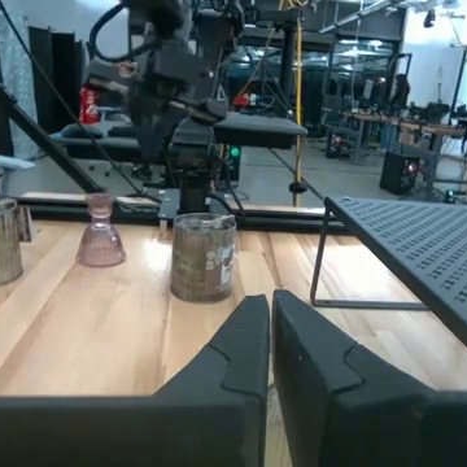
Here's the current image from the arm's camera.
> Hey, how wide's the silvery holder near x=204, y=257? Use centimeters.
I'd estimate 7.2 cm.
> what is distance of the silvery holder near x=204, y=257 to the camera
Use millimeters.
Estimated at 477 mm.
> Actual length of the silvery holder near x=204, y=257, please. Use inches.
It's about 4.2 in long.
